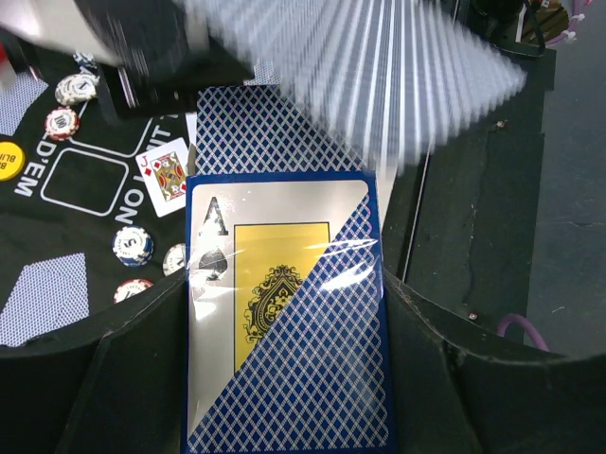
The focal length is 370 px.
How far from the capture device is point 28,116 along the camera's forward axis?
0.473 m

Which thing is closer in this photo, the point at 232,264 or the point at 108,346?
the point at 108,346

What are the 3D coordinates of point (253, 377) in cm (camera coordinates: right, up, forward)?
(-1.4, -4.3, 10.9)

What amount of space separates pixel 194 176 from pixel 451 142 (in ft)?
1.330

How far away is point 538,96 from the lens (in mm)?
472

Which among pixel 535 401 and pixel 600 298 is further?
pixel 600 298

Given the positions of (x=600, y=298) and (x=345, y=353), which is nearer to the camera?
(x=345, y=353)

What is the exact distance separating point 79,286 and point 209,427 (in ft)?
1.250

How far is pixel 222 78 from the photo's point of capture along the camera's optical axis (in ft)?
0.700

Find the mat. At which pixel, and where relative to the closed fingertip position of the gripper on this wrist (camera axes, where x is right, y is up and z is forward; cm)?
(90, 184), offset (-25.0, 7.3, 29.8)

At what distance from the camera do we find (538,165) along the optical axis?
44.6 centimetres

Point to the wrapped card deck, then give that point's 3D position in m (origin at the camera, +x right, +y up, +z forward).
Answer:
[293,379], at (-0.002, -0.044, 0.109)

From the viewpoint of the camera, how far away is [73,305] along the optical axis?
40.9 cm

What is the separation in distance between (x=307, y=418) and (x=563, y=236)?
1.437 ft

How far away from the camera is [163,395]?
0.102 metres

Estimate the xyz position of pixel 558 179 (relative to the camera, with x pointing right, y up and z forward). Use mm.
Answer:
(308, 62, 441)

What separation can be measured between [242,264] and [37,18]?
0.114 metres

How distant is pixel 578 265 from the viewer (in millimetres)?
413

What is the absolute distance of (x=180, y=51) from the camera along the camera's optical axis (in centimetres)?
10.3
